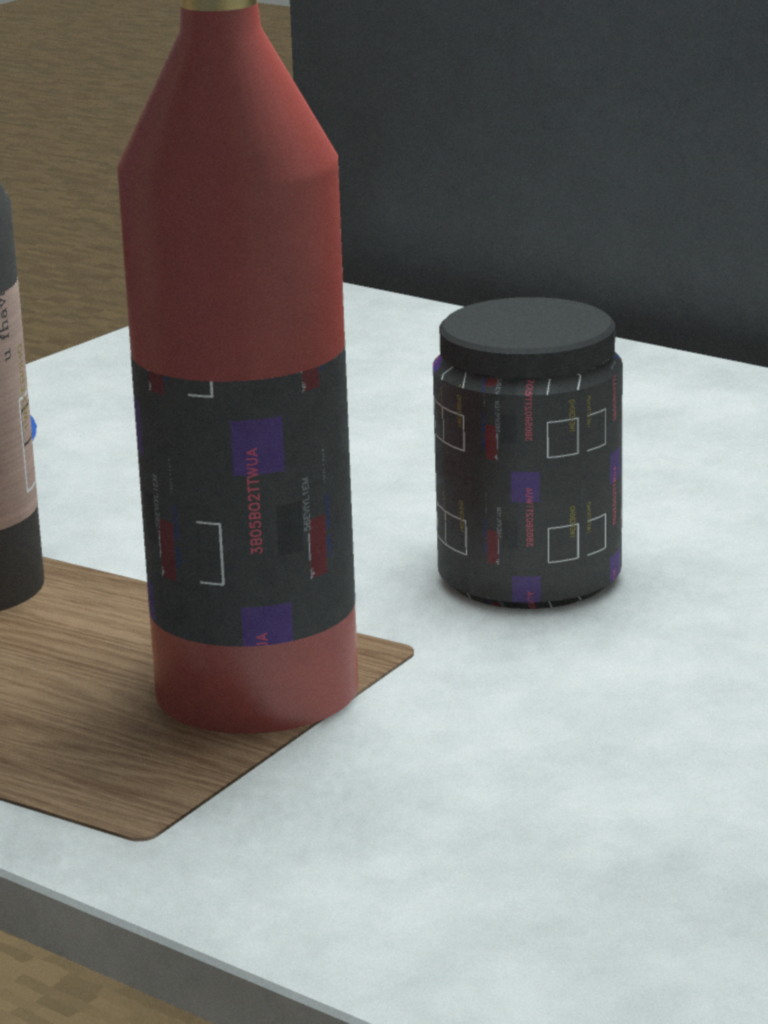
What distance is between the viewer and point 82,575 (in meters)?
1.215

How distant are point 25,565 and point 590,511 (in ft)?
0.869

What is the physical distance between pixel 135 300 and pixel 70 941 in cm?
25.3

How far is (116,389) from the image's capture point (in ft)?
4.833

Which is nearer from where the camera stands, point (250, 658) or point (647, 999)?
point (647, 999)

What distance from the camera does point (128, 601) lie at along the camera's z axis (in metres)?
1.185

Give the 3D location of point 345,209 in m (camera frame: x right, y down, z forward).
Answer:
(-0.026, -0.201, 1.686)

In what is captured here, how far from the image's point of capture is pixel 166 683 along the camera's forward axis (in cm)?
106.7

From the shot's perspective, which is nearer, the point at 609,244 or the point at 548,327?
the point at 548,327

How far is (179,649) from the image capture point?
3.450 feet

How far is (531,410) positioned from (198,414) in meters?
0.184

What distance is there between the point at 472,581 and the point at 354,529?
114 millimetres

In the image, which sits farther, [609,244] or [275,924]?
[609,244]

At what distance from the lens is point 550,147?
1565 mm

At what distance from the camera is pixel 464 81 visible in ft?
5.217

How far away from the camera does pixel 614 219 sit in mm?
1552

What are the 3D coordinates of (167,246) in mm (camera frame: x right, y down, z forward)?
(-84, -103, 982)

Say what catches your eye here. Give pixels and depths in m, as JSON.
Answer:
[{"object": "bottle", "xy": [239, 384], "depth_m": 0.997}]
